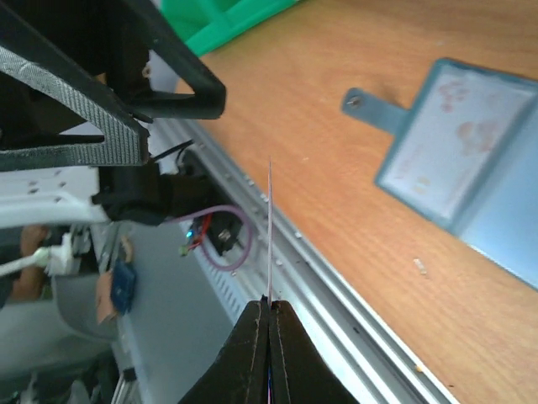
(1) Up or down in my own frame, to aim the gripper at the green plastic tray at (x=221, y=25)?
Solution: up
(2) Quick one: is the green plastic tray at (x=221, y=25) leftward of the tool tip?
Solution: yep
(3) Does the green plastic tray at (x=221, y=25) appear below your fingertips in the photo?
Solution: nope
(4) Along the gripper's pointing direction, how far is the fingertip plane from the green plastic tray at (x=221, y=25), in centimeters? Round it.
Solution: 39 cm
